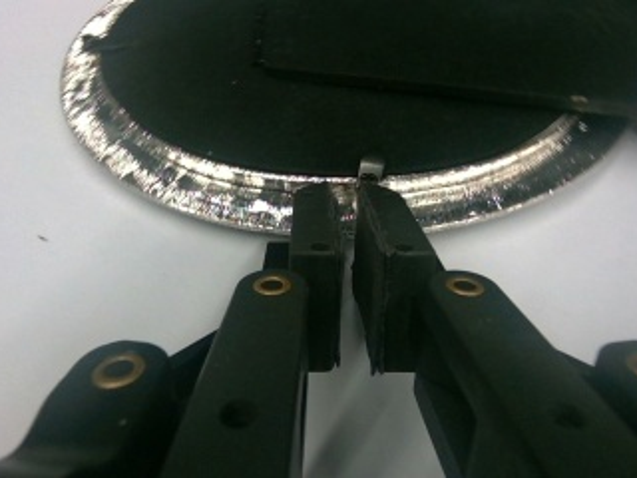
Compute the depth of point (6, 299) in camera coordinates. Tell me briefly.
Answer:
Roughly 10.6 cm.
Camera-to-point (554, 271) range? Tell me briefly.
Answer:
Roughly 10.9 cm from the viewpoint.
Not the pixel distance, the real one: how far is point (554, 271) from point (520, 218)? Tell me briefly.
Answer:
approx 1.6 cm
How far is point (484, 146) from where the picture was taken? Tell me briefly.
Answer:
Depth: 10.9 cm.
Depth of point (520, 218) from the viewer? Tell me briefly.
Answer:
Around 11.0 cm.
